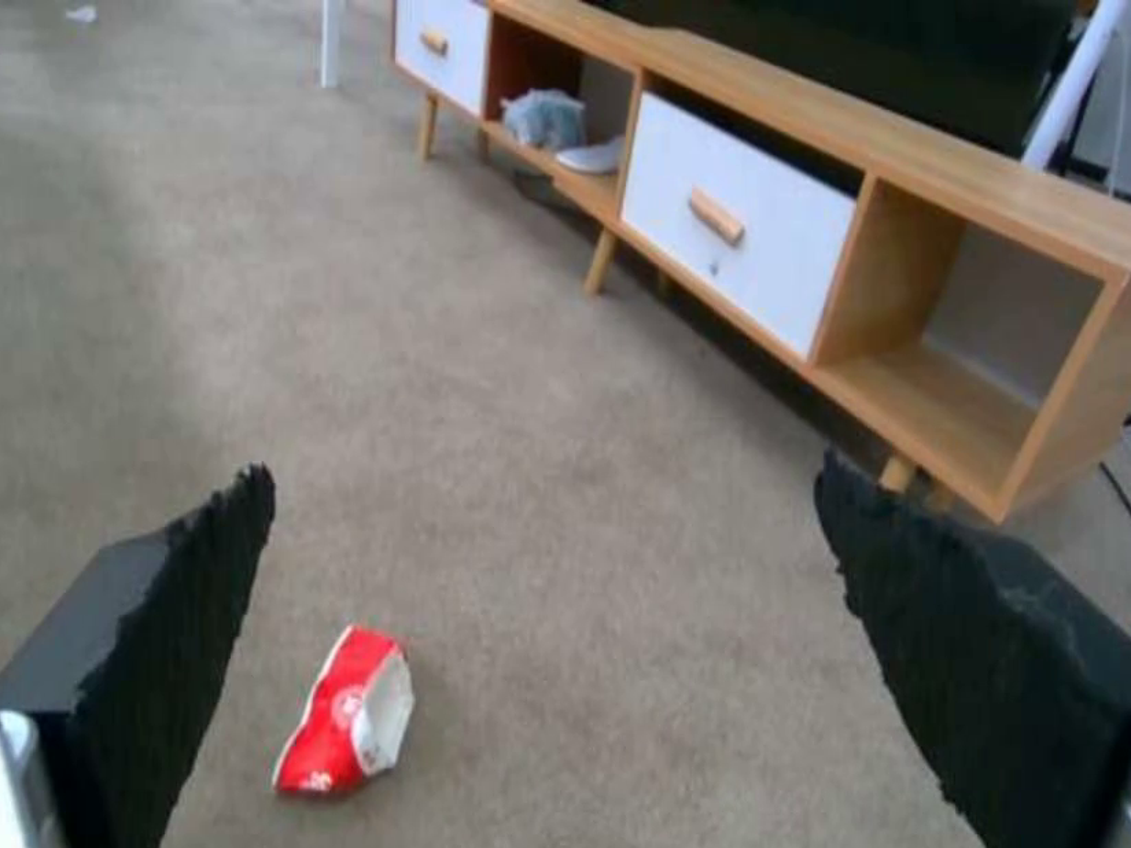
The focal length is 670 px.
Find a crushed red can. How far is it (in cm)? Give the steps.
Pixel: (345, 743)
Edges: (307, 701), (400, 745)
Size in pixels = √((400 - 307)² + (745 - 701)²) = 103 px
Real size ≈ 10.2 cm
Depth = focal length · real size / size in pixels = 670 · 10.2 / 103 = 66.3 cm
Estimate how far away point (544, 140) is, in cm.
153.5
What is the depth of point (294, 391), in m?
1.075
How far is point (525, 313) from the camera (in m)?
1.366
